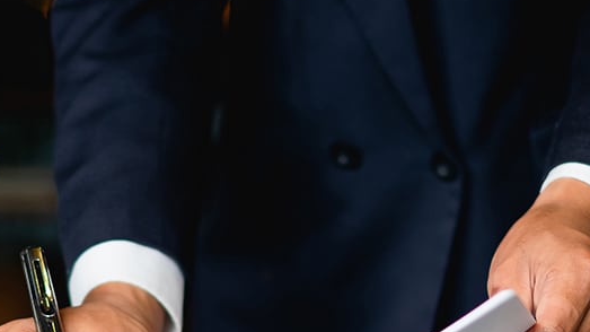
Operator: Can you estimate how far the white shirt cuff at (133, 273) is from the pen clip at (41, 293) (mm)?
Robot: 126 millimeters
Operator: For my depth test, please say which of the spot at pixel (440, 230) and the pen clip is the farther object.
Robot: the spot at pixel (440, 230)
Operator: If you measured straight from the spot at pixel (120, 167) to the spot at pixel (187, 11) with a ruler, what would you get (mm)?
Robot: 127 millimeters
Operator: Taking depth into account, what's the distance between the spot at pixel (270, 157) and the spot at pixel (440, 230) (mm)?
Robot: 136 millimeters
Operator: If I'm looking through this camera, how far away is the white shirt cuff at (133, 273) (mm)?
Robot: 971 millimeters
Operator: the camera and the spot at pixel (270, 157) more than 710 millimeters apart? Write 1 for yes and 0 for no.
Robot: 1
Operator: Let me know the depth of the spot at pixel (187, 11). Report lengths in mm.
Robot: 1058 millimeters
